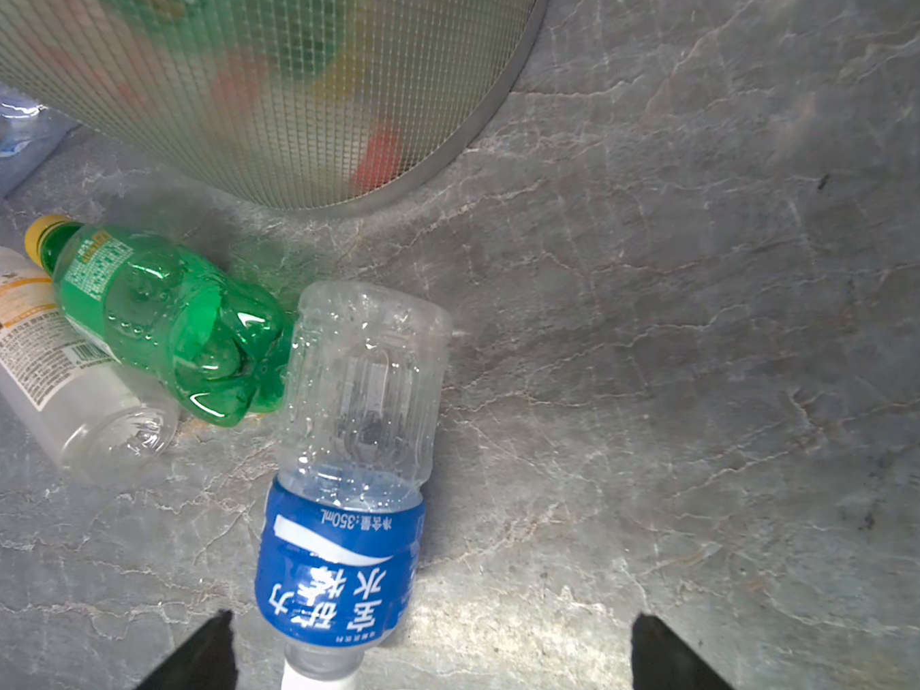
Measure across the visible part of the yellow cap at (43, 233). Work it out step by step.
Real span ~ 2.5 cm
Opposite edges: (30, 257), (56, 214)
Apparent span = sqrt((56 - 30)**2 + (257 - 214)**2) = 50 px
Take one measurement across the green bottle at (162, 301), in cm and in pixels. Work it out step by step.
Real span ~ 5.6 cm
Opposite edges: (129, 364), (190, 250)
Apparent span = sqrt((190 - 129)**2 + (364 - 250)**2) = 129 px
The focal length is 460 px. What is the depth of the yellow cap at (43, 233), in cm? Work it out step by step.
Depth = focal length * real span / apparent span = 460 * 2.5 / 50 = 23.0 cm
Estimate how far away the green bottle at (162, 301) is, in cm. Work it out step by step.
Depth = focal length * real span / apparent span = 460 * 5.6 / 129 = 20.0 cm
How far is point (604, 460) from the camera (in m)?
0.189
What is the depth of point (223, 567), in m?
0.252
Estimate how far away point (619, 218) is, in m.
0.190
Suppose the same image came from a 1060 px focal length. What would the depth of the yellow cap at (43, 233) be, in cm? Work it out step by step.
Depth = focal length * real span / apparent span = 1060 * 2.5 / 50 = 53.0 cm
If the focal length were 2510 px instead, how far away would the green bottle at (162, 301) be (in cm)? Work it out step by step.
Depth = focal length * real span / apparent span = 2510 * 5.6 / 129 = 109.0 cm
